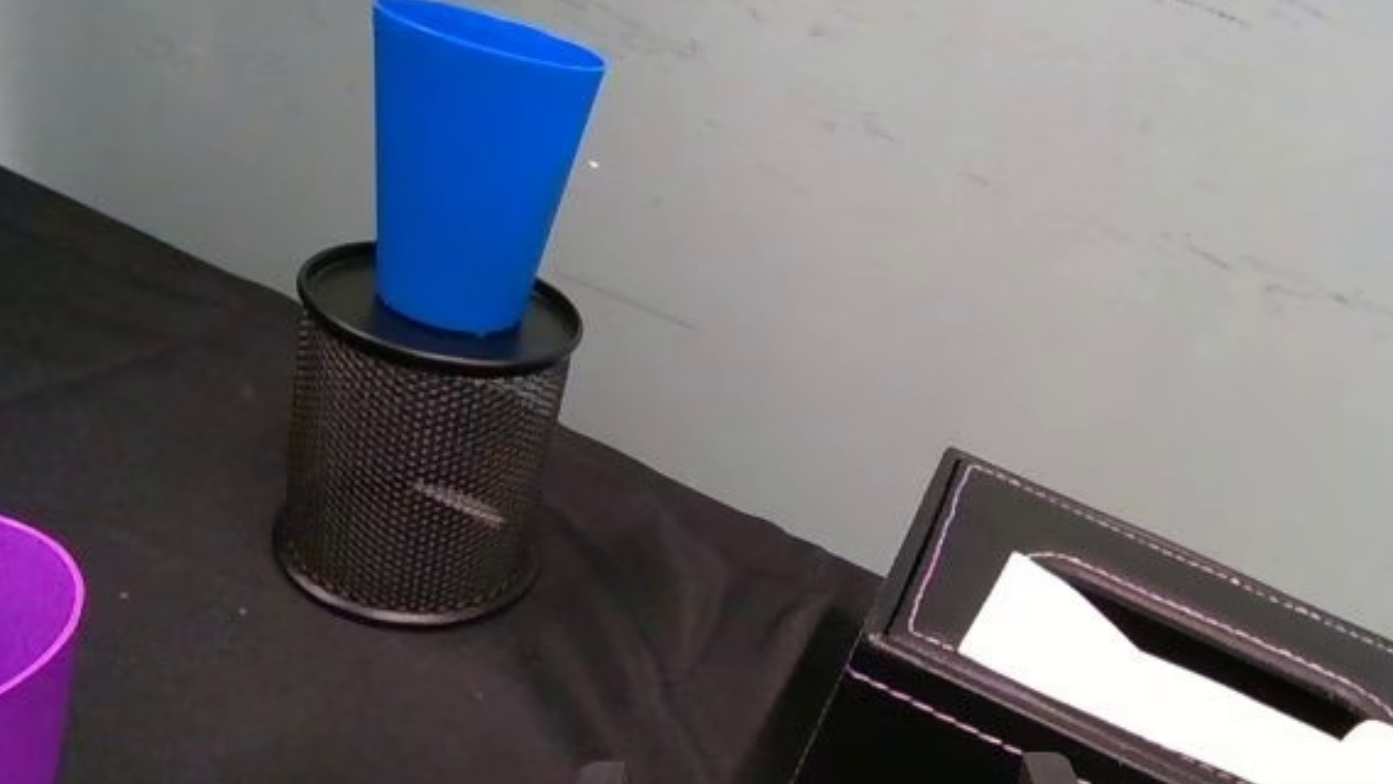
how long is the thing, the blue cup at [481, 94]
Spell it out.

Ninety-three millimetres.

Estimate how far from the lens the purple cup at [25, 576] is. Spell it out.

One hundred ninety-one millimetres.

Is the blue cup at [481, 94] small enough across to fit a 40 millimetres opening?

No.

What distance separates the blue cup at [481, 94] from the camera? Spell it out.

Two hundred forty-three millimetres.

